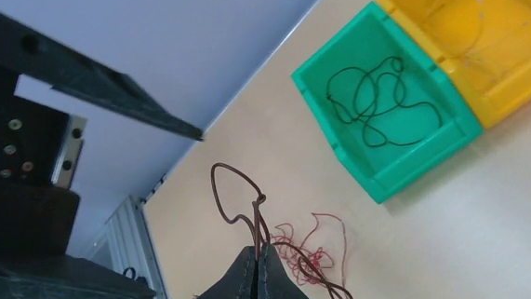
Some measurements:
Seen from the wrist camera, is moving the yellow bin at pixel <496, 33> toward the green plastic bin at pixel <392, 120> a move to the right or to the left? left
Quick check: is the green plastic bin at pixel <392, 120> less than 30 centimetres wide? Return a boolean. true
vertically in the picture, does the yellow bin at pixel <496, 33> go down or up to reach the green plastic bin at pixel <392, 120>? down
